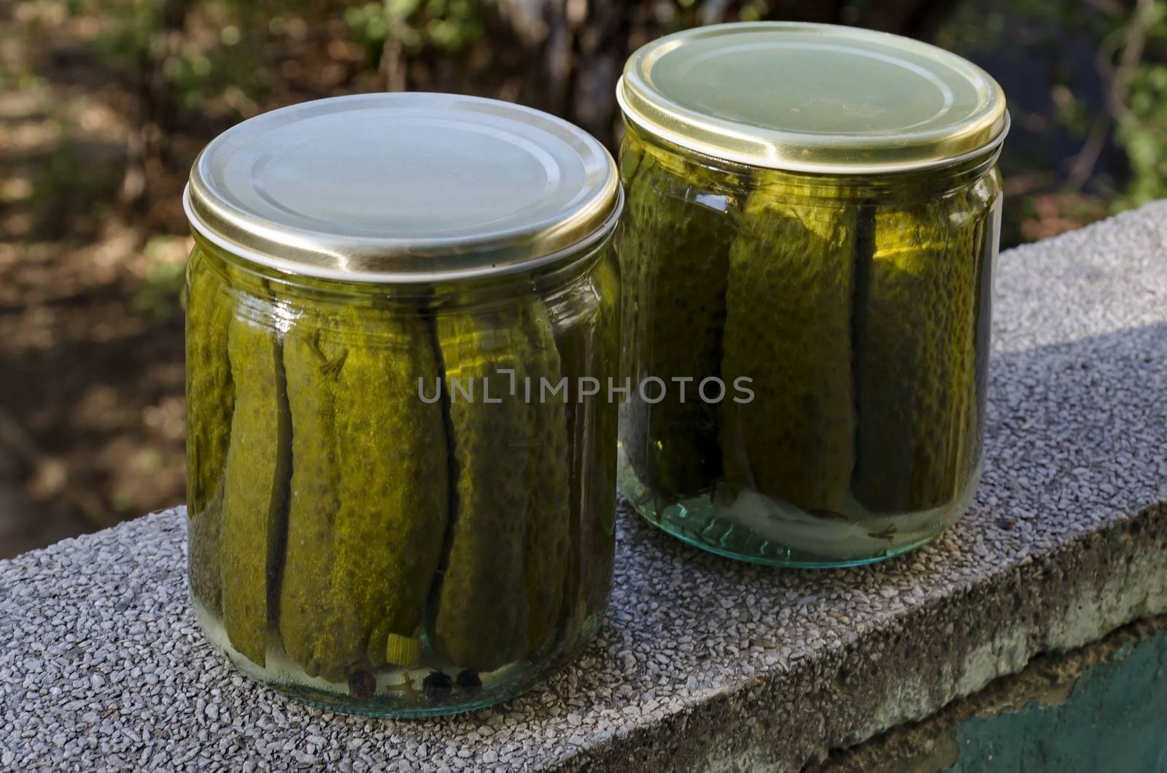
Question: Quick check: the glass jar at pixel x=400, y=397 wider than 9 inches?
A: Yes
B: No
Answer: B

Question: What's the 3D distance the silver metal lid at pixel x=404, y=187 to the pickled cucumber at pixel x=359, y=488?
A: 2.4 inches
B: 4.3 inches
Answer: A

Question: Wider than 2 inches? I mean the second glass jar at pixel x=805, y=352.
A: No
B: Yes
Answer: B

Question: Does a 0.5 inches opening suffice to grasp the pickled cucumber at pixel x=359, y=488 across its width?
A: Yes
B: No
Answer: B

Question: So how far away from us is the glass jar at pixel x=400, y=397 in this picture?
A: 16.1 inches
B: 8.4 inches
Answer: A

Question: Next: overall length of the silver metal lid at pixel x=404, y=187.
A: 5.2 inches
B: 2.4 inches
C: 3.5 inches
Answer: C

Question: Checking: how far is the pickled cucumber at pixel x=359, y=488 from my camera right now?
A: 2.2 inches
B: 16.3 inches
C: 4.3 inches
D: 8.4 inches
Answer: B

